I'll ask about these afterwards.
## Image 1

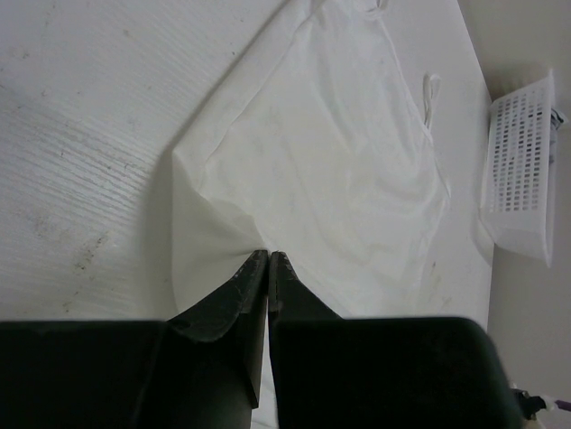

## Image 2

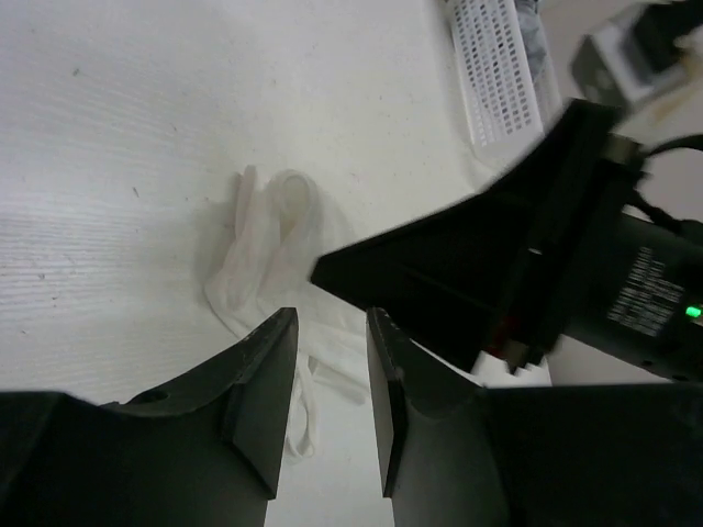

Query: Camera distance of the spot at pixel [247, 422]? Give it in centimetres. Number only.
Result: 8.3
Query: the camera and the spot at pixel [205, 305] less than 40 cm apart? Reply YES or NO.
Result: YES.
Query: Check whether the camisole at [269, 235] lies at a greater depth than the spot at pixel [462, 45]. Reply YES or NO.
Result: NO.
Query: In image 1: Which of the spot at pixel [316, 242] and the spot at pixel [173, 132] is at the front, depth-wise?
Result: spot at pixel [173, 132]
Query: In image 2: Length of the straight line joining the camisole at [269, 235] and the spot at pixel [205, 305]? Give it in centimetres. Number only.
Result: 6.9
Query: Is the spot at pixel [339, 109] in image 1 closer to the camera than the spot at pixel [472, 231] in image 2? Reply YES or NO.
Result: NO.
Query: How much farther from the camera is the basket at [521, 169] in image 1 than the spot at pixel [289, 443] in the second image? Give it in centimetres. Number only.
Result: 37.5
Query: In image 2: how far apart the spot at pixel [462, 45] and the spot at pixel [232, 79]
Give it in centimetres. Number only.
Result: 49.9
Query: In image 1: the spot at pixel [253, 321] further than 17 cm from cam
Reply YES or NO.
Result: NO.
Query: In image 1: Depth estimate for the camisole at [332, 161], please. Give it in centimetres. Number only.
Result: 29.6
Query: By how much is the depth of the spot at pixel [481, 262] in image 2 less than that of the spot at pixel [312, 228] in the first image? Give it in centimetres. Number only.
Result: 11.1
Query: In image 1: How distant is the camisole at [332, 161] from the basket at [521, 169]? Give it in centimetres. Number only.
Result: 53.0
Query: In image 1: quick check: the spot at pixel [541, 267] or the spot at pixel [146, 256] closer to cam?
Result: spot at pixel [146, 256]
